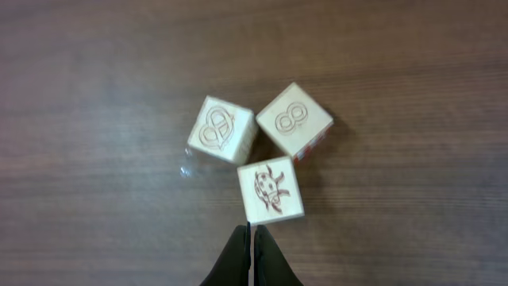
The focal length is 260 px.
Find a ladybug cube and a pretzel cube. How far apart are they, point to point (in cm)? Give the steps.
Ladybug cube: pixel (268, 183), depth ≈ 13.4 cm
Pretzel cube: pixel (225, 130), depth ≈ 14.3 cm
Offset across the image ≈ 3.7 cm
Depth offset = 14.3 − 13.4 = 0.9 cm
Distance = √(offset across the image² + depth offset²) = √(3.7² + 0.9²) = 3.8 cm
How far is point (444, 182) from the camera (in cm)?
14.6
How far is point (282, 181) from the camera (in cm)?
13.3
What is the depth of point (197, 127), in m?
0.147
